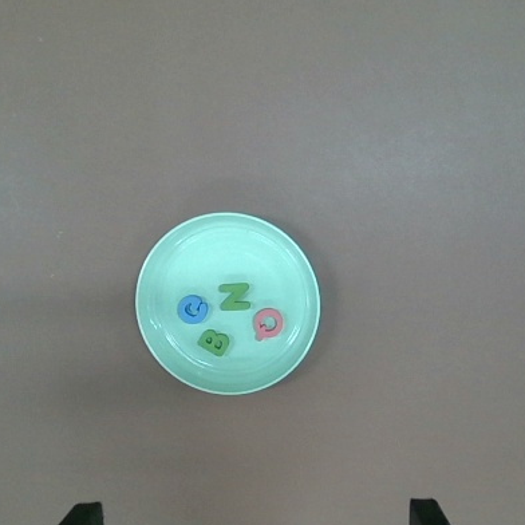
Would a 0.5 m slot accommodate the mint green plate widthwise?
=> yes
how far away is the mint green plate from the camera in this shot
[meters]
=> approx. 0.572 m
